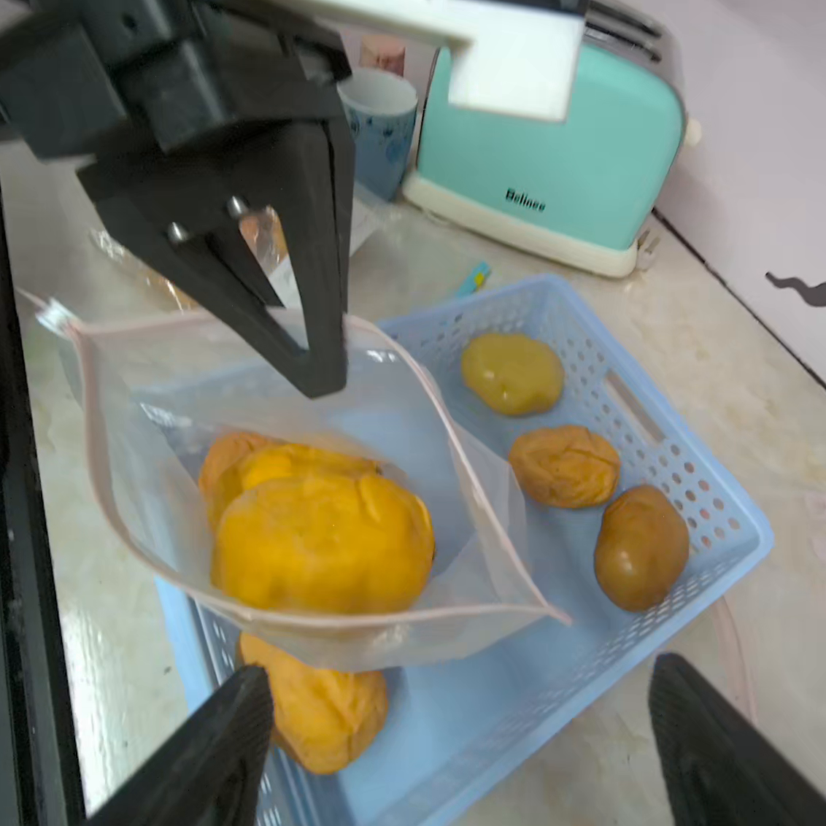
<question>how far forward must the claw go to be level with the blue basket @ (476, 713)
[centimetres]</question>
<answer>13.0 cm.</answer>
<question>Operator question: how far should I jog the arm left/right and up/down to center on the blue basket? [centimetres]</question>
<answer>0.7 cm right; 20.4 cm down.</answer>
